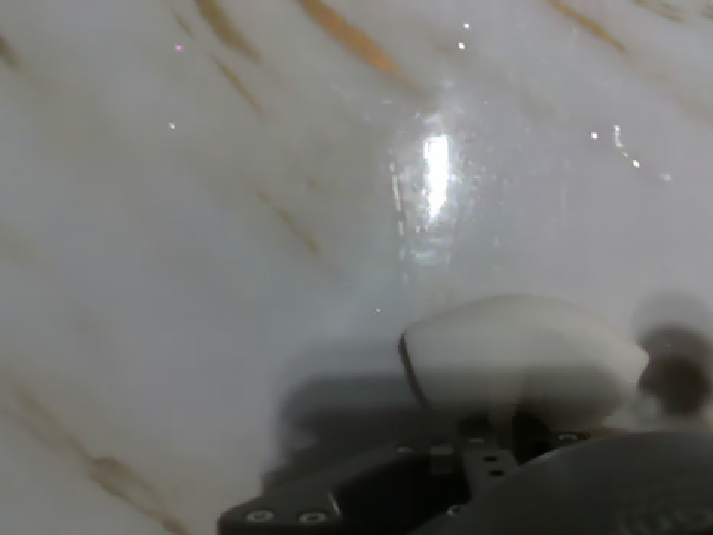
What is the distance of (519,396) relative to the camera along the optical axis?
18.5cm

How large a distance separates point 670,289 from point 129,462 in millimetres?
182

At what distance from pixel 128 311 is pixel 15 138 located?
0.217 ft

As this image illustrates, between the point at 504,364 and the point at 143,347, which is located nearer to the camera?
the point at 504,364

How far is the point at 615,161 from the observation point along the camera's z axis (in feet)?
0.70

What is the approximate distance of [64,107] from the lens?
0.726 feet

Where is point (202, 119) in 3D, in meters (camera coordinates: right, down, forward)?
(-0.050, -0.048, 0.220)

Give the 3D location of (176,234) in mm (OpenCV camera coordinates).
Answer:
(-58, -11, 219)

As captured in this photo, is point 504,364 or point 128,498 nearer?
point 504,364

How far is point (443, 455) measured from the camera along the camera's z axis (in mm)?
134

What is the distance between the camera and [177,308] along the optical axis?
0.717ft

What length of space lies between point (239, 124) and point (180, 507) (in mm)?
124

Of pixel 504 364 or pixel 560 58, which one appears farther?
pixel 560 58

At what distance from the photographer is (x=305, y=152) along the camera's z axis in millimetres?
218

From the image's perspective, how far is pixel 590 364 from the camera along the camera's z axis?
19.4 centimetres

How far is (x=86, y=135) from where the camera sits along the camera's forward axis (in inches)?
8.69

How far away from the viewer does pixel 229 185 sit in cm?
21.9

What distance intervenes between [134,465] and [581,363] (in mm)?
143

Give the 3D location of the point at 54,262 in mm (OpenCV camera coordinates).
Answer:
(-97, -2, 220)

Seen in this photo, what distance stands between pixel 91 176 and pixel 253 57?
0.212 feet
